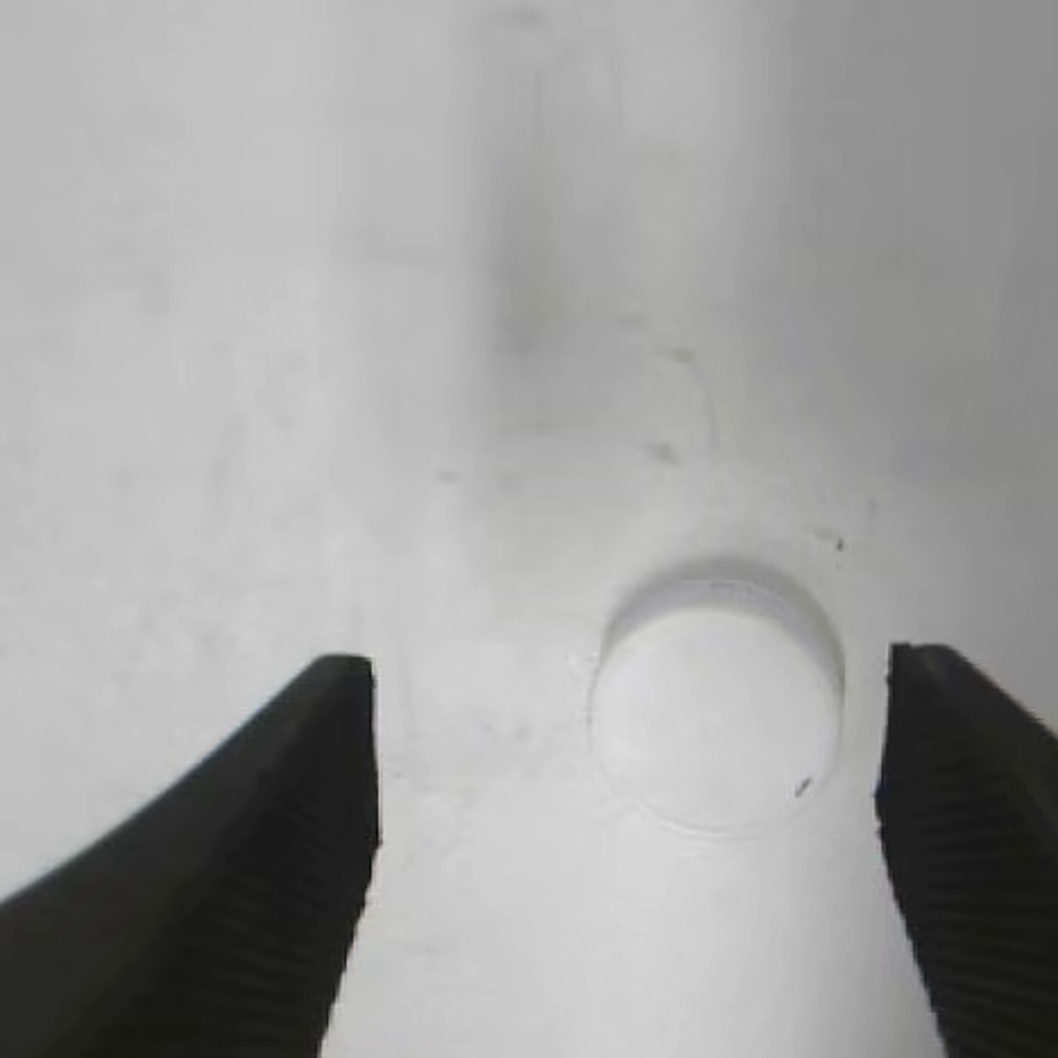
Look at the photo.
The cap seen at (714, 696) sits 17.9 cm from the camera.
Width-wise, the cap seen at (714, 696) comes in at 4.0 cm.
